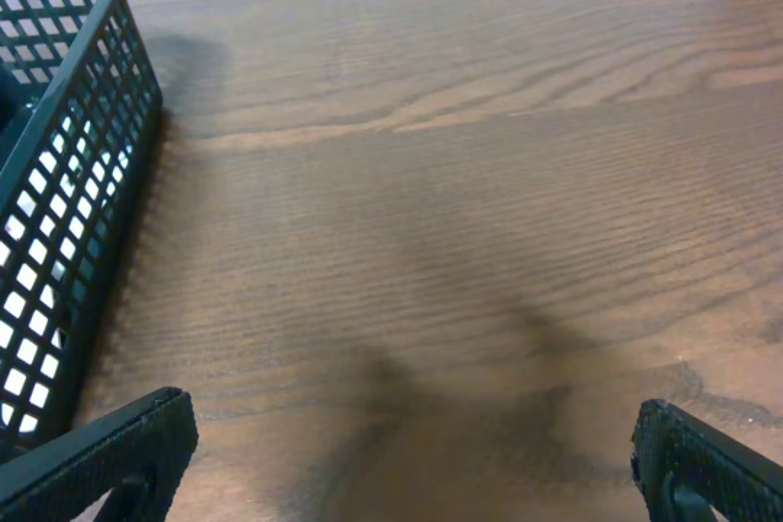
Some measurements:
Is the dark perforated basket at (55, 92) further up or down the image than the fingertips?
up
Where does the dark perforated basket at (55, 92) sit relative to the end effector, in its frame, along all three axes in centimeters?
15.8 left / 5.3 up / 14.5 forward
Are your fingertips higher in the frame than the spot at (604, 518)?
yes
